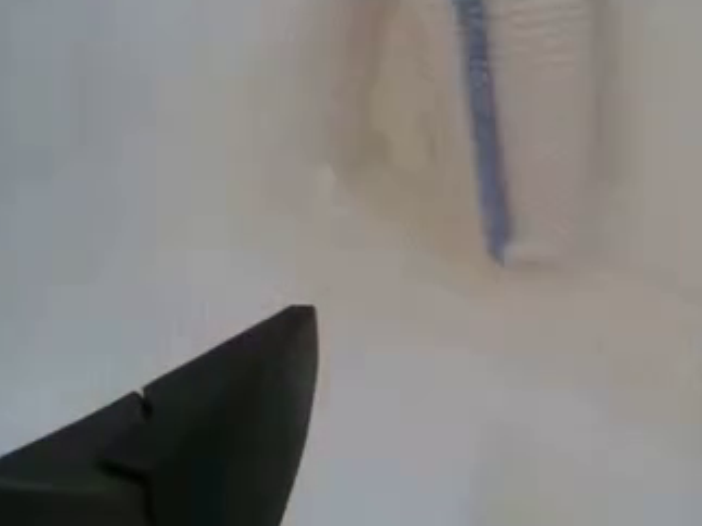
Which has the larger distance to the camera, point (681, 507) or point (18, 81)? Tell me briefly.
Of point (681, 507) and point (18, 81), the one sitting further away is point (18, 81).
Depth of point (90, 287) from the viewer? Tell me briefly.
Relative to the camera, point (90, 287) sits at a depth of 33.2 cm.
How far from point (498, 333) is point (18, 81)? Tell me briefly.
The direct distance between point (18, 81) and point (498, 333) works out to 21.7 cm.
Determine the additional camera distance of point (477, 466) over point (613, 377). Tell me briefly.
The depth gap between point (613, 377) and the farther point (477, 466) is 4.4 cm.
